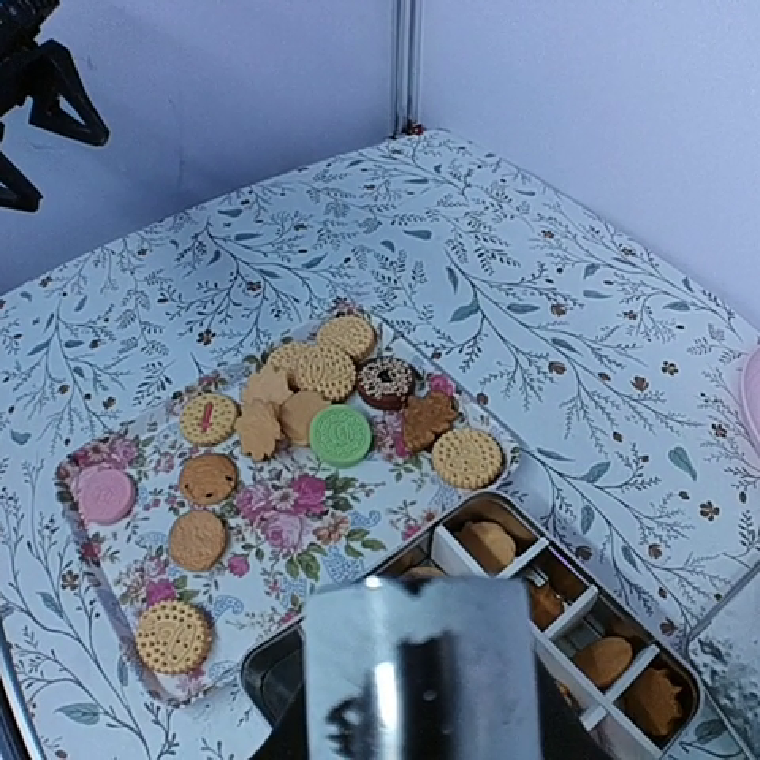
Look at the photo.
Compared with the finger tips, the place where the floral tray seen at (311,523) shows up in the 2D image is higher.
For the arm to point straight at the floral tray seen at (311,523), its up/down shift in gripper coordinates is 5.7 inches down.
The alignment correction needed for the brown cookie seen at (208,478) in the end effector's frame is 5.8 inches left and 5.0 inches down.
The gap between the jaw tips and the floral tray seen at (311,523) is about 10.2 inches.
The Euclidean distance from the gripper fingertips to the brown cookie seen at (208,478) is 11.7 inches.
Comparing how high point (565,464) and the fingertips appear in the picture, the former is higher.
